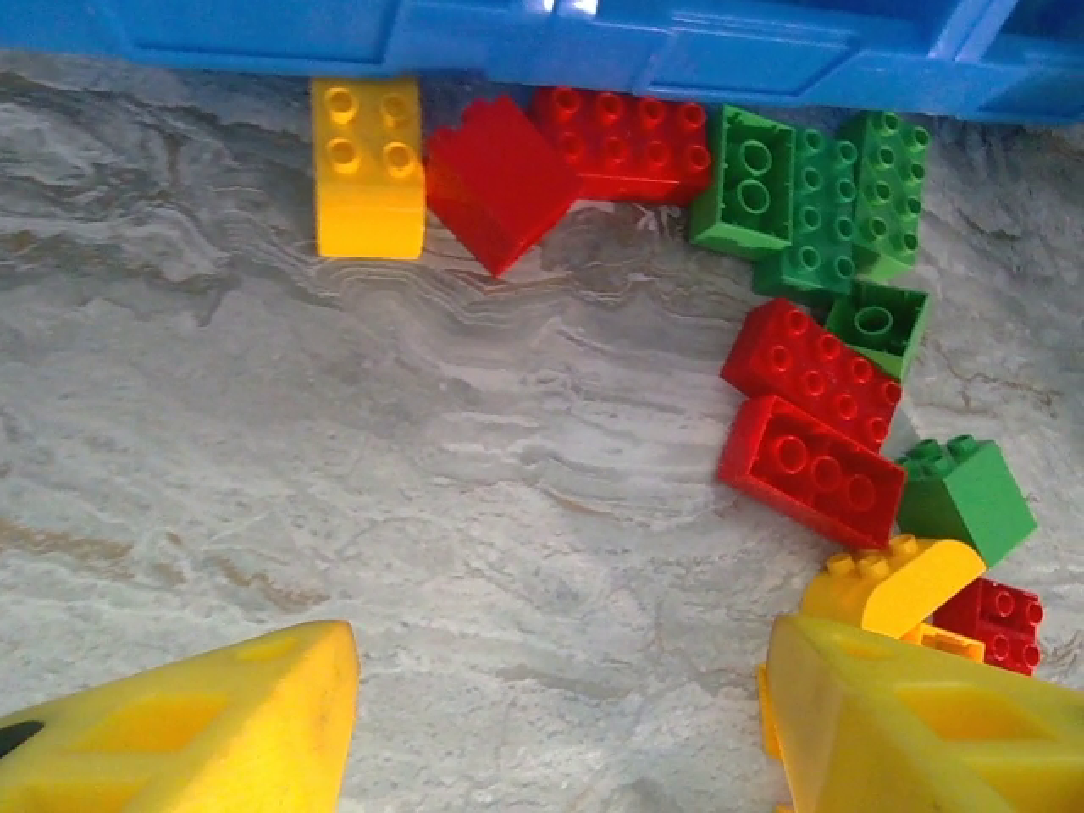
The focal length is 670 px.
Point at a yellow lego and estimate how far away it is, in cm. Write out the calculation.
Pixel: (366, 122)
Endpoints: (365, 81), (372, 255)
Apparent size = √((372 − 365)² + (255 − 81)²) = 174 px
Real size ≈ 5.2 cm
Distance = focal length × real size ÷ apparent size = 670 × 5.2 ÷ 174 = 20.0 cm
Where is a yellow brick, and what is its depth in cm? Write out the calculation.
Pixel: (874, 591)
Endpoints: (882, 553), (906, 631)
Apparent size = √((906 − 882)² + (631 − 553)²) = 82 px
Real size ≈ 2.7 cm
Distance = focal length × real size ÷ apparent size = 670 × 2.7 ÷ 82 = 22.1 cm
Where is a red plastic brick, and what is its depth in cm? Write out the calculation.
Pixel: (785, 356)
Endpoints: (738, 334), (894, 409)
Apparent size = √((894 − 738)² + (409 − 334)²) = 173 px
Real size ≈ 6.5 cm
Distance = focal length × real size ÷ apparent size = 670 × 6.5 ÷ 173 = 25.2 cm
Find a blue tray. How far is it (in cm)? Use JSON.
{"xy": [984, 60], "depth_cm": 24.3}
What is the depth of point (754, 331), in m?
0.246
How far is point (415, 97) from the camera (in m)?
0.204
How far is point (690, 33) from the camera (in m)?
0.203
